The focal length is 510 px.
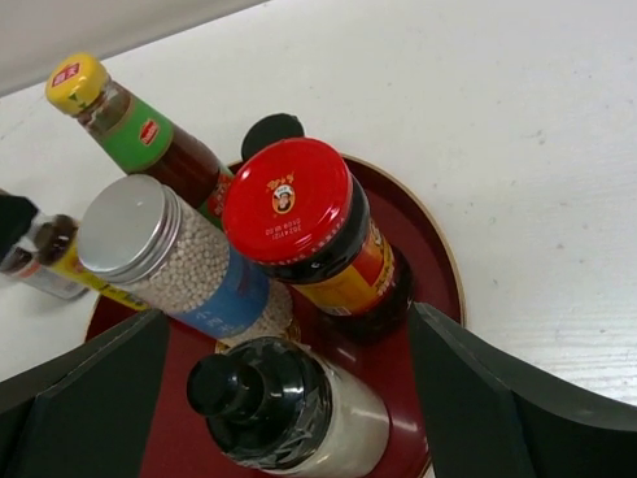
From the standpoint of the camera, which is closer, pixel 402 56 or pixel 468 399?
pixel 468 399

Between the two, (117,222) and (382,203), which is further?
(382,203)

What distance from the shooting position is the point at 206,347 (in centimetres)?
38.3

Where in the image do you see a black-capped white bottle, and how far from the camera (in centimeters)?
(282,405), 21.4 centimeters

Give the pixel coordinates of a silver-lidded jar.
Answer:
(132, 227)

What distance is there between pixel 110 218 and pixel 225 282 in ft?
0.234

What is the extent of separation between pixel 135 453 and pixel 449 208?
0.930 feet

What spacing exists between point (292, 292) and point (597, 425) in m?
0.318

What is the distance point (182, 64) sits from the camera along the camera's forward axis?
56.9cm

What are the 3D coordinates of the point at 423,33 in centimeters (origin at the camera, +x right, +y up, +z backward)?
(9.0, 17.6, -44.2)

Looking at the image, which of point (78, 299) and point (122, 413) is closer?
point (122, 413)

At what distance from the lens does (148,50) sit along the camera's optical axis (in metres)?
0.612

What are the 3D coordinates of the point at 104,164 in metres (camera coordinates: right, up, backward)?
(-0.232, 0.081, -0.546)

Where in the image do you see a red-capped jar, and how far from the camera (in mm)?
(288, 209), 233 mm

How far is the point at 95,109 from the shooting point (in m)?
0.267

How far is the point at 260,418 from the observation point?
0.212 m

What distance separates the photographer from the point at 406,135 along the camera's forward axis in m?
0.400

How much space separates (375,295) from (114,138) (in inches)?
6.71

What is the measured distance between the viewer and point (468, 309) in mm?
321

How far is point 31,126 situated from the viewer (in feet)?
2.130
